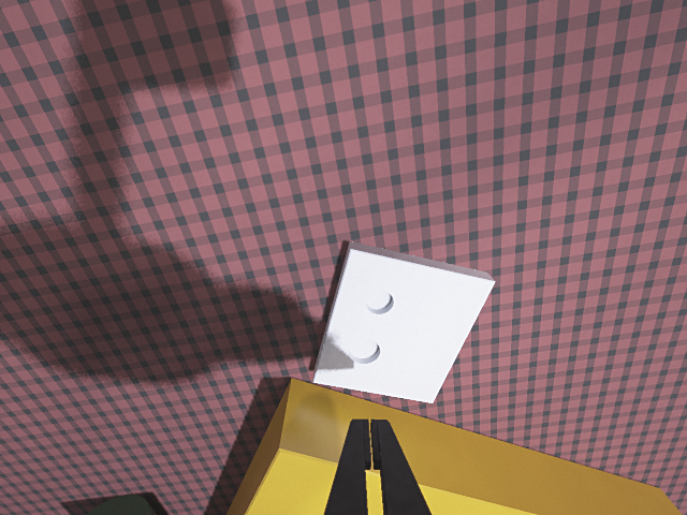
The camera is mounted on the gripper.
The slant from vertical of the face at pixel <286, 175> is 90 deg.
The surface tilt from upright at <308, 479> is 90 deg.
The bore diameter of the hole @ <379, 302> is 1.2 cm.
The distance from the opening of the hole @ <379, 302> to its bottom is 0.4 cm.
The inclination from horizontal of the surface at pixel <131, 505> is 90 deg.
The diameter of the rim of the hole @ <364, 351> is 1.4 cm.
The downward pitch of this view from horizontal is 65 deg.
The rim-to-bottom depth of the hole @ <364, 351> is 0.3 cm.
